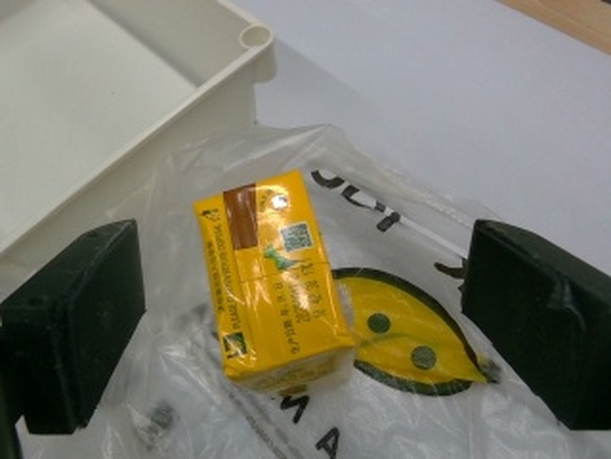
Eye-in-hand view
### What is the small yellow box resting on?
A clear plastic bag

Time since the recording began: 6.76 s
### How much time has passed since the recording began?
6.76 seconds

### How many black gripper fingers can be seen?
There are two black gripper fingers.

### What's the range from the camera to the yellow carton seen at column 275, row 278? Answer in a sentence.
The depth of the yellow carton seen at column 275, row 278 is 13.1 centimeters.

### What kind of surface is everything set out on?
Everything is on a plain, pale surface that looks like a tabletop.

